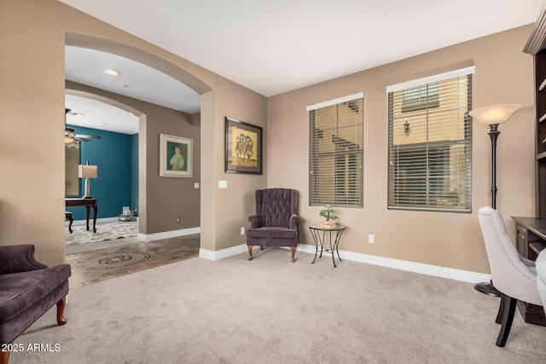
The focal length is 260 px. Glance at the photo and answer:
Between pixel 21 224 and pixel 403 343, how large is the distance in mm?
3129

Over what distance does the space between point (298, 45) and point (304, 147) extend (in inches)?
66.6

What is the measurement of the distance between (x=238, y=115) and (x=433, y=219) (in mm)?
3249

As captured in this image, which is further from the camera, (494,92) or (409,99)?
(409,99)

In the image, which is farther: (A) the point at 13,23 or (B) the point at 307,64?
(B) the point at 307,64

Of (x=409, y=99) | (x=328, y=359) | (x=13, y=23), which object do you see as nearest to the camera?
(x=328, y=359)

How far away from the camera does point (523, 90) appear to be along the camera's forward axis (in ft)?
8.91

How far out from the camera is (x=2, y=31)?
210 centimetres

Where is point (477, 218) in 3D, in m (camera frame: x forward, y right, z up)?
(2.93, 2.34, -0.42)

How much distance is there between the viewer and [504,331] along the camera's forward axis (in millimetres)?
1722

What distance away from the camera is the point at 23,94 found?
7.13 ft

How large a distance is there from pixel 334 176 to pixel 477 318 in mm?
2444

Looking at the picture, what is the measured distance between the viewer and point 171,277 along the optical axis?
3.08m

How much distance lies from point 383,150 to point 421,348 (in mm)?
2498

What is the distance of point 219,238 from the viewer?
3.96 m

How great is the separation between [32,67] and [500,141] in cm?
465

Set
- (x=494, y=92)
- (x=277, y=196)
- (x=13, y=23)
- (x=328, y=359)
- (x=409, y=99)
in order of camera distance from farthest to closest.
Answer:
(x=277, y=196), (x=409, y=99), (x=494, y=92), (x=13, y=23), (x=328, y=359)

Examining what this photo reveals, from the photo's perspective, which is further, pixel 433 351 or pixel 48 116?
pixel 48 116

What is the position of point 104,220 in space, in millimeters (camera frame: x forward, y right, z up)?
(7797, -5139, -1171)

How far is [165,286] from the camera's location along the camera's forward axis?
9.12 ft

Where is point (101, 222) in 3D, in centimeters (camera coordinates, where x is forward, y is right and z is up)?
(768, -517, -123)

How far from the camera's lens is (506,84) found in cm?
280

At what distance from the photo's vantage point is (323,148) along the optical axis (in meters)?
4.23
